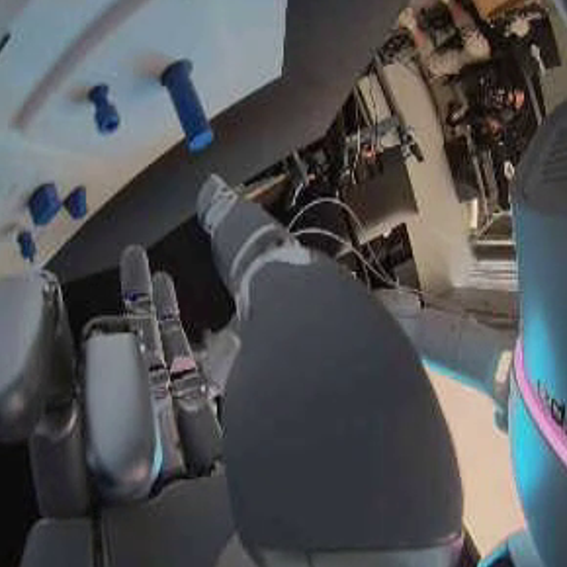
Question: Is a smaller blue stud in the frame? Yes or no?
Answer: yes

